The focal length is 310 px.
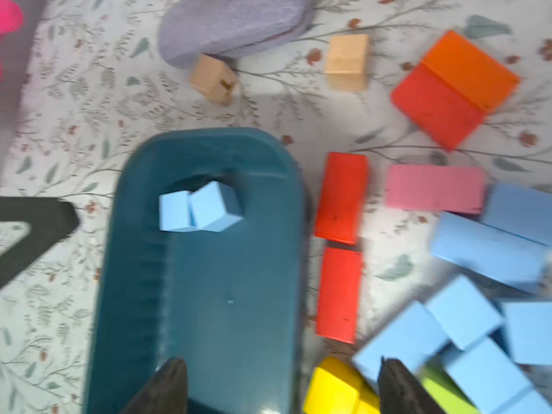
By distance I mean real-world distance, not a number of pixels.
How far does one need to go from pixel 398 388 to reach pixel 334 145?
0.20 meters

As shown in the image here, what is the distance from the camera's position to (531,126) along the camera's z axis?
0.20 m

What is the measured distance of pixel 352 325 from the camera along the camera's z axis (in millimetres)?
218

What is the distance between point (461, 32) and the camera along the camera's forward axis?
0.23 m

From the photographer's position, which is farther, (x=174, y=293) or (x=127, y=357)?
(x=174, y=293)

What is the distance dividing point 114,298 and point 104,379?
5.6 centimetres

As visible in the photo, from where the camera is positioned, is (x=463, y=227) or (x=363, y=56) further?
(x=363, y=56)

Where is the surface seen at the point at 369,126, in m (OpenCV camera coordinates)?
(0.076, -0.061, 0.247)

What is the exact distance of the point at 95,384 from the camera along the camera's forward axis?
9.20 inches

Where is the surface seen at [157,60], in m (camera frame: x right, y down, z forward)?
(-0.136, -0.158, 0.355)

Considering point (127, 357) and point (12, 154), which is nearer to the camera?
point (127, 357)

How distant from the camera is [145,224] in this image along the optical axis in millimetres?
276

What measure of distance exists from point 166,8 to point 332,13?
0.21 meters

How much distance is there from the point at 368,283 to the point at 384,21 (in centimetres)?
20.1

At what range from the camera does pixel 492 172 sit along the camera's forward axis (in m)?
0.21

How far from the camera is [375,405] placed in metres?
0.20

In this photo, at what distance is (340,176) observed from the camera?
22.2 cm
